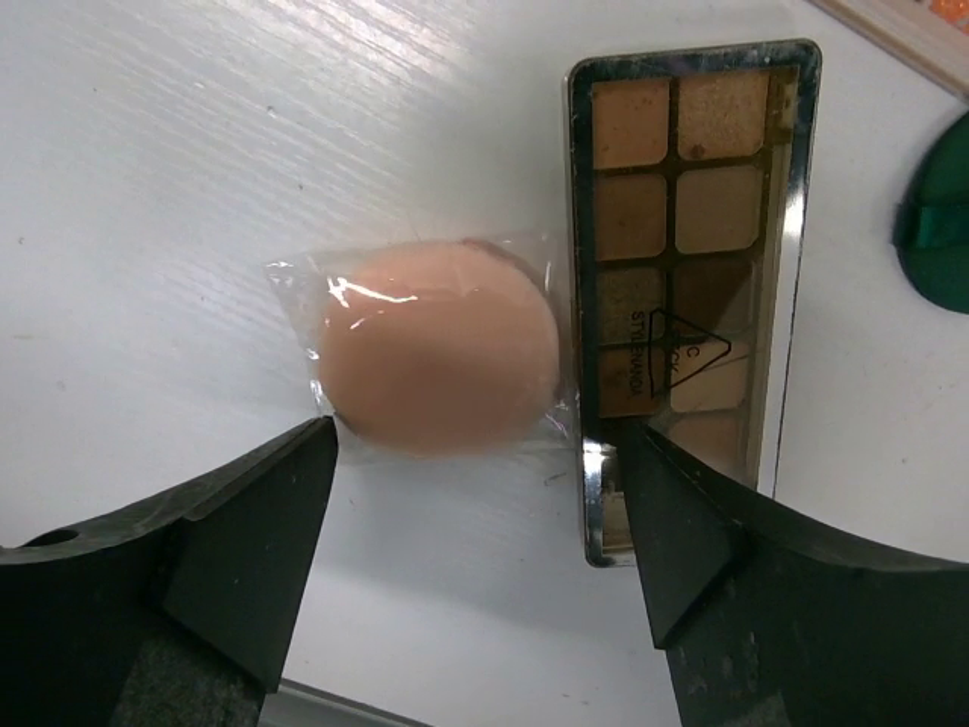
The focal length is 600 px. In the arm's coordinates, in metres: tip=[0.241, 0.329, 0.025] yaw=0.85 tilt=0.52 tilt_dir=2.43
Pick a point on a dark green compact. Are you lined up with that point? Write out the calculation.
Dark green compact: at (933, 215)
Spot straight below the gripper: (474, 435)
Offset right in the picture ≈ 0.106 m
Offset up in the picture ≈ 0.054 m
Picture right, in the arm's axes = (cos(yaw), sin(yaw)) = (cos(0.85), sin(0.85)) = (0.660, 0.751)
Picture up, in the arm's axes = (-sin(yaw), cos(yaw)) = (-0.751, 0.660)
Move = offset right × picture right + offset up × picture up = 0.106 × (0.660, 0.751) + 0.054 × (-0.751, 0.660) = (0.029, 0.115) m
Target = tip + move = (0.241, 0.329) + (0.029, 0.115) = (0.270, 0.444) m
Distance to move = √(0.029² + 0.115²) = 0.119 m
Lined up (within 0.02 m)? 0.119 ≥ 0.02, so no
